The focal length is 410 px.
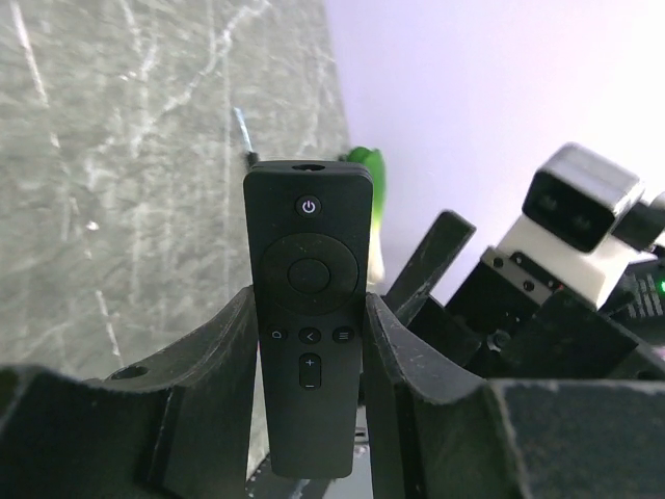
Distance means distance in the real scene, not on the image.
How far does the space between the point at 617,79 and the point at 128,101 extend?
2.371 feet

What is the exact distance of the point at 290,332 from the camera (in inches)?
5.68

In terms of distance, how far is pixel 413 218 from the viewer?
0.81m

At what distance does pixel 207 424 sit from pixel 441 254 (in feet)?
0.55

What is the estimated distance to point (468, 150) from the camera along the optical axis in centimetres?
75.1

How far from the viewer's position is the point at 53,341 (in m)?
0.23

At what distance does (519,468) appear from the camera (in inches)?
1.23

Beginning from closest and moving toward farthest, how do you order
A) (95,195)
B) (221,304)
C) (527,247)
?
(527,247), (95,195), (221,304)

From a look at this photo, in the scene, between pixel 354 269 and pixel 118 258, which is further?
pixel 118 258

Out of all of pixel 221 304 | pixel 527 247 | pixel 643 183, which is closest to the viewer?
pixel 643 183

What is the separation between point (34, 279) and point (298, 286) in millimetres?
184

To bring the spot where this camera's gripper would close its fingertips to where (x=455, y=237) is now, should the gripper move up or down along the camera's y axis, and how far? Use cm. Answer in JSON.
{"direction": "up", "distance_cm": 2.5}

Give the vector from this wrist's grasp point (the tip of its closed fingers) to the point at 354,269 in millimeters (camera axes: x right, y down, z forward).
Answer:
(14, -12, -17)

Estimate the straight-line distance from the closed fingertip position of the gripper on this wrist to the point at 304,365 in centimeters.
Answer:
2.5

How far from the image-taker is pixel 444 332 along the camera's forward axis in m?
0.23

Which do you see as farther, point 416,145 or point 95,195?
point 416,145

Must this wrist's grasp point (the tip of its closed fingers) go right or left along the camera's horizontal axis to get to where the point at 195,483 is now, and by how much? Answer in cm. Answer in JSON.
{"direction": "left", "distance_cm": 1.9}

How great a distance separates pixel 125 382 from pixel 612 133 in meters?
0.81

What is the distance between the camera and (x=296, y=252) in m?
0.13

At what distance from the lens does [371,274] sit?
2.146ft

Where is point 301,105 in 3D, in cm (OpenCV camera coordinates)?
(-4.3, -21.6, 60.0)

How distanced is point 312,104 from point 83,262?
1.536 ft

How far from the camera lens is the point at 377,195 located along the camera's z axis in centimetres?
69.2

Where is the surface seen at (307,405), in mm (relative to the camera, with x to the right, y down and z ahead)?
(-10, 61, 162)

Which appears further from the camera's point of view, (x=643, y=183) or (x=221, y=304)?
(x=221, y=304)

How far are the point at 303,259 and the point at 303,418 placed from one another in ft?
0.24

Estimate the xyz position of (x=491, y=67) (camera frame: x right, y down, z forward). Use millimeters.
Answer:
(282, -325, 708)
